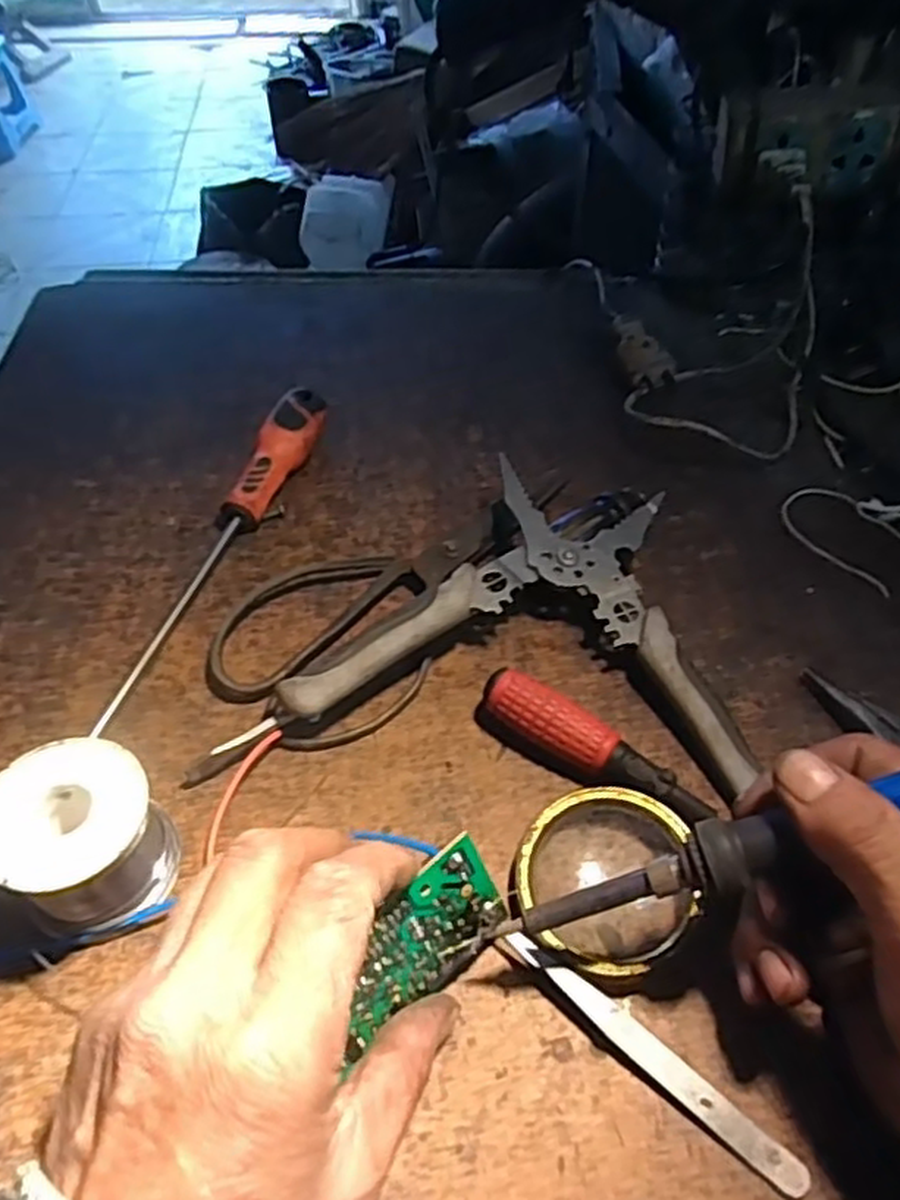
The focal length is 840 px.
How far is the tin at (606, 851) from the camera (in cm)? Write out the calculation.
Opposite edges: (613, 786), (613, 987)
Physical size parallel to the image plane ≈ 7.4 cm
Size in pixels = 987 − 786 = 201 px
Depth = focal length × physical size ÷ size in pixels = 840 × 7.4 ÷ 201 = 30.9 cm
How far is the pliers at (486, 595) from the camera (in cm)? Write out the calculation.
Opposite edges: (277, 688), (757, 778)
Physical size parallel to the image plane ≈ 22.3 cm
Size in pixels = √((757 − 277)² + (778 − 688)²) = 488 px
Depth = focal length × physical size ÷ size in pixels = 840 × 22.3 ÷ 488 = 38.4 cm
